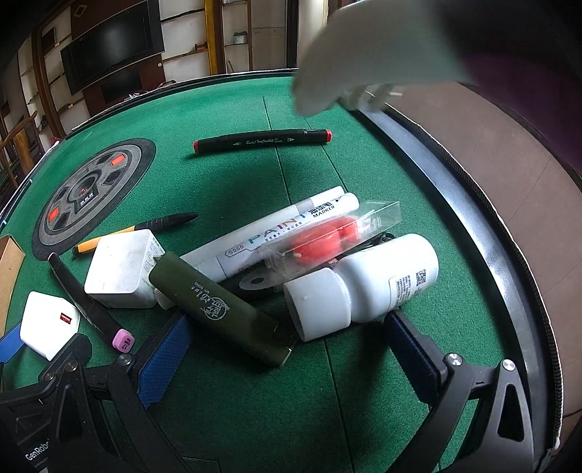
**What is the distance between pixel (333,410) and pixel (282,323), measured point to point, in centimeters? No need to be exact. Write numbers in words.**
five centimetres

**Which is nearer to us in this shot, pixel (282,323) or pixel (333,410)?**
pixel (333,410)

**Length of the straight line joining pixel (325,205) and pixel (116,350), in centimeters? No need to be exact. Write numbers in words.**
sixteen centimetres

**Figure out whether pixel (195,352) or pixel (325,205) is nearer the camera.**
pixel (195,352)

**distance from camera to pixel (129,290), in centimeters? No need to be exact. Write numbers in words.**
ten centimetres

**What's the depth of pixel (116,350) in this frame, in centimeters? No need to be exact. Write numbers in words.**
nine centimetres

**Depth to pixel (342,282), please. I need it in centimeters. No need to be exact. Write numbers in words.**
nine centimetres

